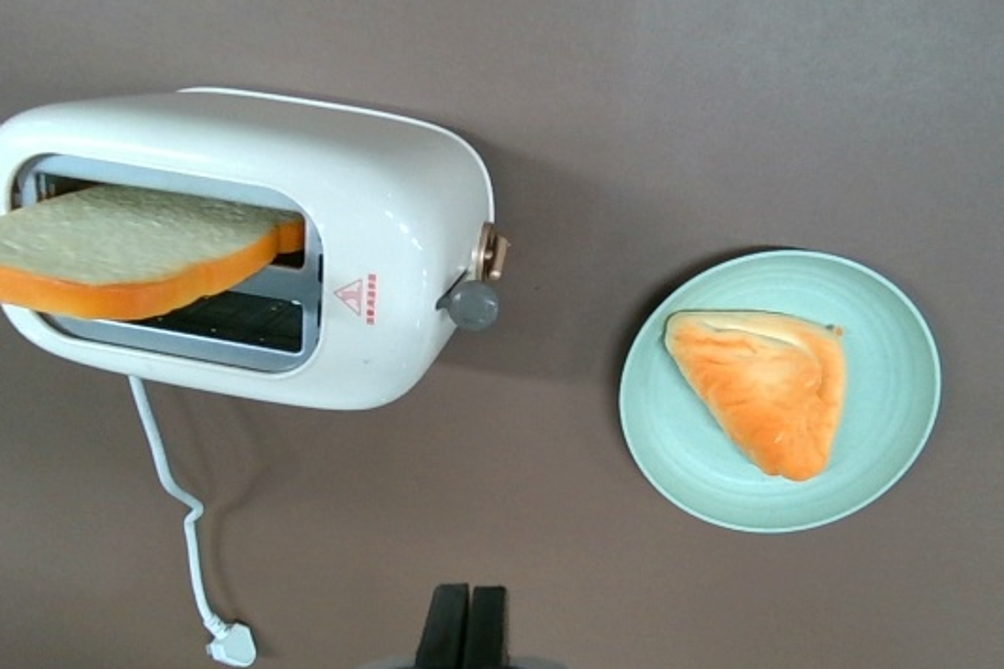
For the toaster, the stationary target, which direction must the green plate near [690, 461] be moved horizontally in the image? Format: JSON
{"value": "left"}
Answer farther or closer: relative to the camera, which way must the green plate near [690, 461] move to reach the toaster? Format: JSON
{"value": "closer"}
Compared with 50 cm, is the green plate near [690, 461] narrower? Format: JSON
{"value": true}
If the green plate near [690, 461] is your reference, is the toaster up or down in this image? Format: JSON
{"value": "up"}
